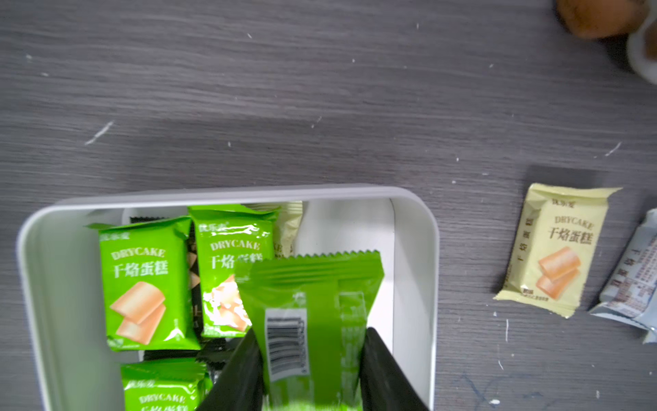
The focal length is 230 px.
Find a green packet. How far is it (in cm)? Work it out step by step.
Position in the image: (147, 293)
Edges: (139, 223), (150, 349)
Size in the image = sqrt((150 - 139)**2 + (349 - 223)**2) = 126 px
Physical size ~ 6.3 cm
Depth = focal length * physical size / size in the image = 230 * 6.3 / 126 = 11.5 cm
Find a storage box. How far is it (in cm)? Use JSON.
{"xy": [354, 217], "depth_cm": 15.6}
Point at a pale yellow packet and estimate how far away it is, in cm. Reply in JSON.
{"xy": [562, 217], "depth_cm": 14.4}
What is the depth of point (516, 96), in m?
0.15
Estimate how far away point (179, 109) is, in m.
0.15
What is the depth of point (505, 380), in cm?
17.3
